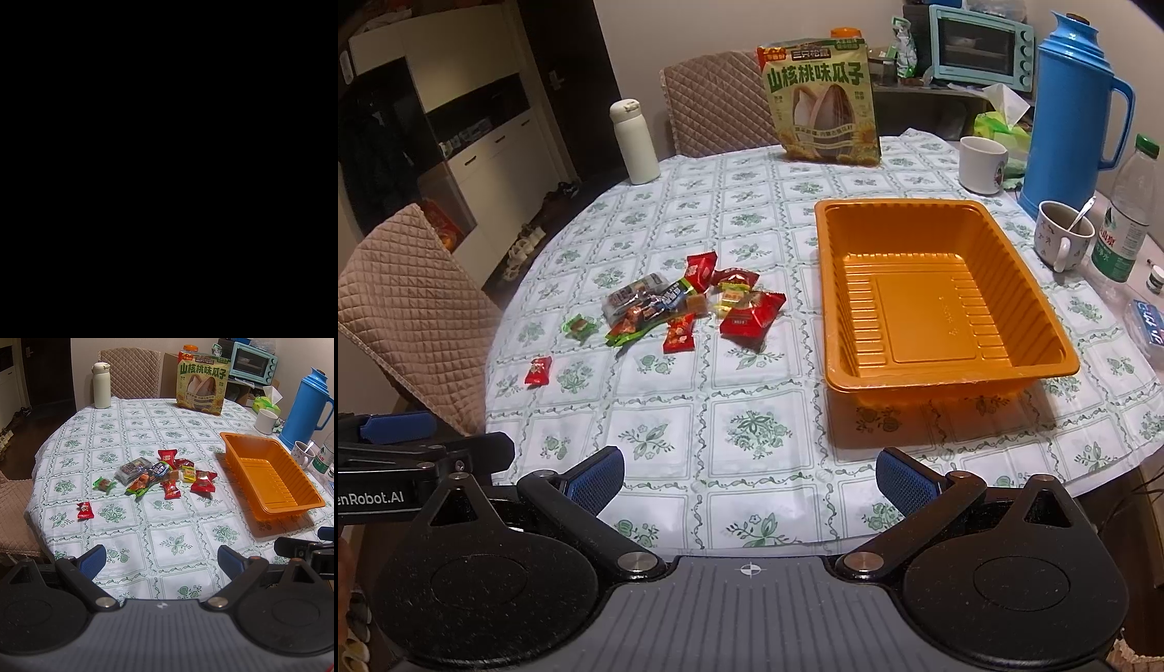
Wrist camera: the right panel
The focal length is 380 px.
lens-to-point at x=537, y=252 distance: 2248 millimetres
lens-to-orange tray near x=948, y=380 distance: 243 millimetres
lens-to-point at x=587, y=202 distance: 2563 millimetres
